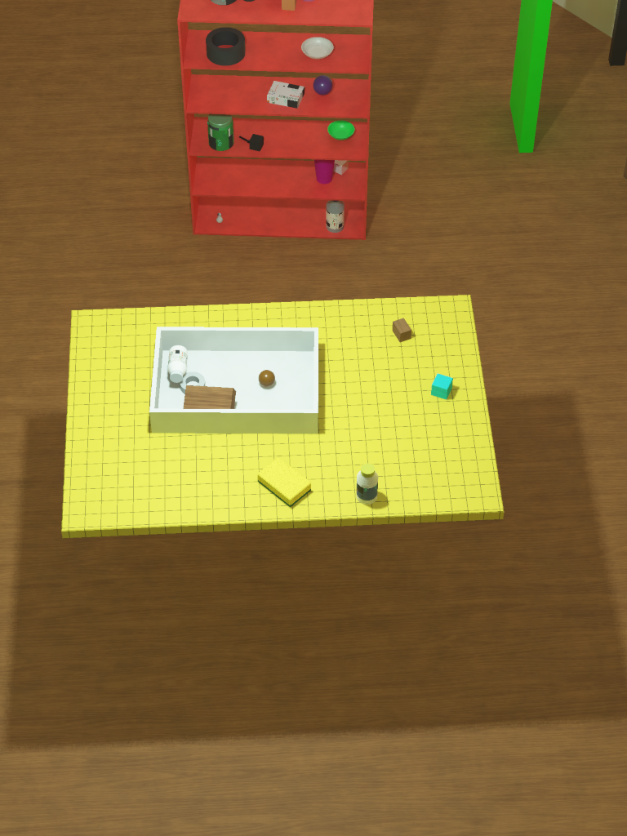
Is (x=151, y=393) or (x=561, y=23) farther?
(x=561, y=23)

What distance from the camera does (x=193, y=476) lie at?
3.910 m

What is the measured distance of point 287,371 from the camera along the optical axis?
4.105m

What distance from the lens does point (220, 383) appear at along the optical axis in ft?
13.390

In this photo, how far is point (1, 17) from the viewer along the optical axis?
6.035m

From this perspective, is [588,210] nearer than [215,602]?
No

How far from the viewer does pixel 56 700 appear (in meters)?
4.318

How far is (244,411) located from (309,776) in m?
0.923

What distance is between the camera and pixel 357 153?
201.02 inches

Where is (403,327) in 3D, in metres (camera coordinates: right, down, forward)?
(0.215, -0.215, 4.154)

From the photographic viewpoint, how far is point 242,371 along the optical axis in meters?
4.104

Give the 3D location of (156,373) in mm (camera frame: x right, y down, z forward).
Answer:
(-361, -102, 4005)

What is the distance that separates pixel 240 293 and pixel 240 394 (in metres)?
1.185

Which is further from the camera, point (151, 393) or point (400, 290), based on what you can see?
point (400, 290)

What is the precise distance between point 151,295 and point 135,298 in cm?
4.7

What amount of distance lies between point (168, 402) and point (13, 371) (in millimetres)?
1098

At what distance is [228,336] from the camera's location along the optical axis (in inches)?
161.69
